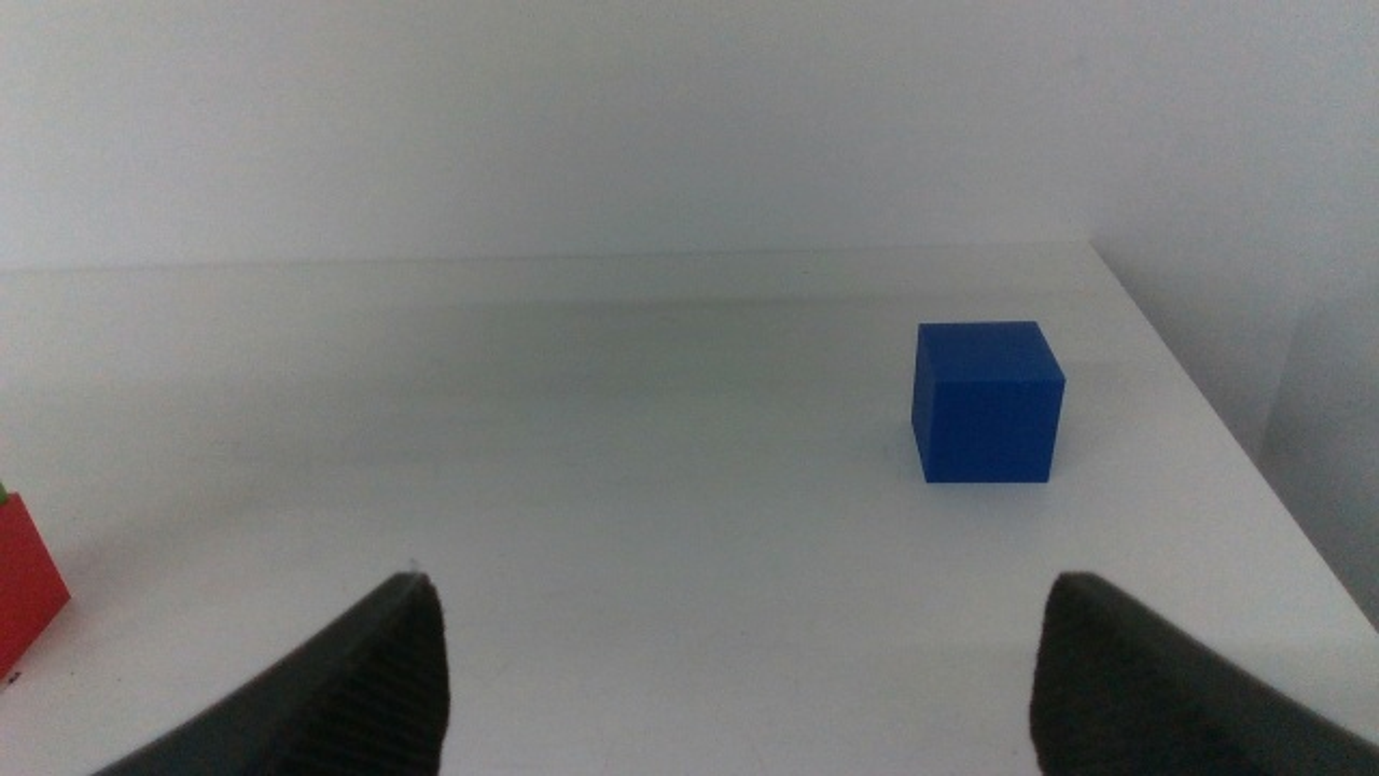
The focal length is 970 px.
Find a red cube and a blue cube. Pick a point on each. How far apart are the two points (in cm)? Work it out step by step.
Red cube: at (35, 593), depth ~ 35.5 cm
Blue cube: at (987, 376), depth ~ 39.0 cm
Difference across the image ~ 36.6 cm
Depth difference = 39.0 - 35.5 = 3.5 cm
Distance = sqrt(difference across the image**2 + depth difference**2) = sqrt(36.6**2 + 3.5**2) = 36.8 cm
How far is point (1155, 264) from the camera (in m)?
0.63
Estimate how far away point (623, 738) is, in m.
0.32
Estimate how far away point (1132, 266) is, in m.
0.63
